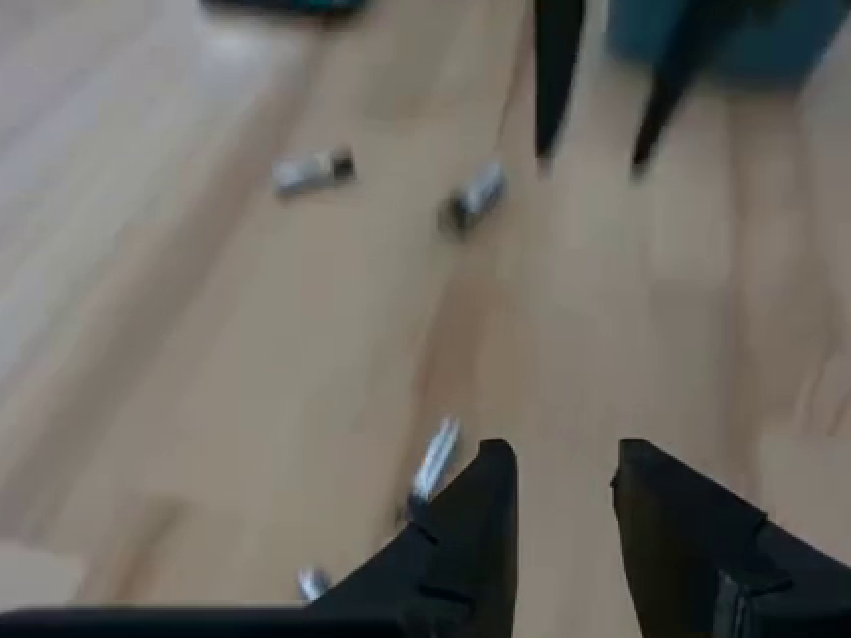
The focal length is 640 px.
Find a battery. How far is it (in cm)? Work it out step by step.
Location: (305, 174)
Edges: (273, 180), (354, 163)
Span in the image = sqrt((354 - 273)^2 + (180 - 163)^2) = 83 px
True span: about 4.3 cm
Distance = focal length * true span / span in the image = 640 * 4.3 / 83 = 33.2 cm
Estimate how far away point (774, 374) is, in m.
0.279
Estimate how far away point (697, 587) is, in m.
0.069
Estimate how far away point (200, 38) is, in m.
0.417
